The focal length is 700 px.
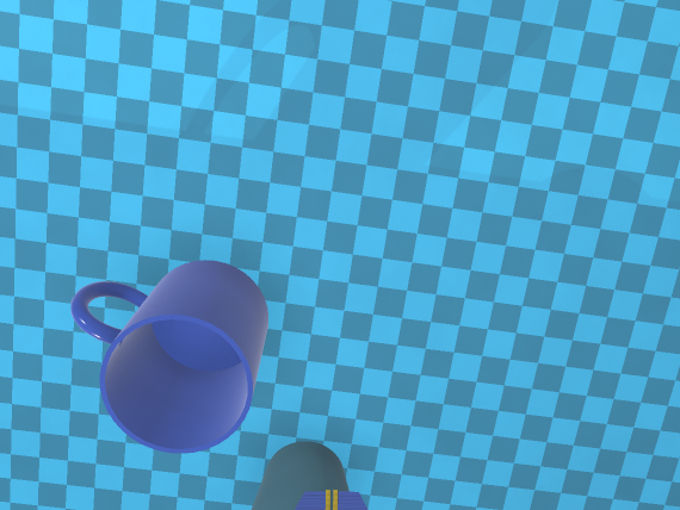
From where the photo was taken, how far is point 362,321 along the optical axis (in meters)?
0.503

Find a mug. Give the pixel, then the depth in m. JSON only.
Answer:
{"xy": [180, 361], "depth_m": 0.505}

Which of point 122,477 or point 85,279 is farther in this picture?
point 122,477

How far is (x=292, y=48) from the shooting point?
453 millimetres

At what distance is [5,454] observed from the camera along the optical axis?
0.526 meters

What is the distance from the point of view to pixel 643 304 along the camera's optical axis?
0.504m

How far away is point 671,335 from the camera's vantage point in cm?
51.1

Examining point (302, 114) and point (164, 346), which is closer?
point (302, 114)

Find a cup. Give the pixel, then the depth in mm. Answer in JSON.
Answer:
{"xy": [288, 487], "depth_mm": 456}

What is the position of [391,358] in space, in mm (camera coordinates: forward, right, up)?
(511, 38, -76)

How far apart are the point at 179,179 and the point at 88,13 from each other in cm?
11.8

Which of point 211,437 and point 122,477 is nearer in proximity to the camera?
point 211,437

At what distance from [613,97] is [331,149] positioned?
0.630 feet

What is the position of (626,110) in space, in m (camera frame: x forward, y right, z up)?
(0.468, 0.193, 0.097)

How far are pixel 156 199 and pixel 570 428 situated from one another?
1.150 ft

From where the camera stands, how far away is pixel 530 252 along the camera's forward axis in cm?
49.2

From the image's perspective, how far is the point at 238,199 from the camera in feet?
1.570

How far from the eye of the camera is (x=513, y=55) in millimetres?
457

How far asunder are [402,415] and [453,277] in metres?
0.114
